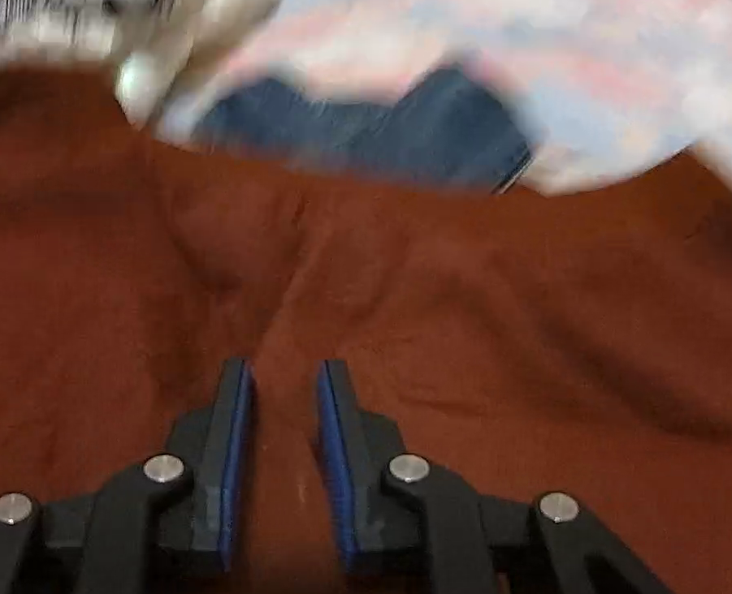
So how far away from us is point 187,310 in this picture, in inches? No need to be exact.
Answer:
around 6 inches
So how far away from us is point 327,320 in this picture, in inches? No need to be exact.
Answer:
around 6 inches
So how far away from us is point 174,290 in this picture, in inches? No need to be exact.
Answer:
around 6 inches
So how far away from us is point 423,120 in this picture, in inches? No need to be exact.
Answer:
around 11 inches
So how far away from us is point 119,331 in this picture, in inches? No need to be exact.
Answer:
around 6 inches
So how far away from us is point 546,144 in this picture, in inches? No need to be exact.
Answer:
around 11 inches
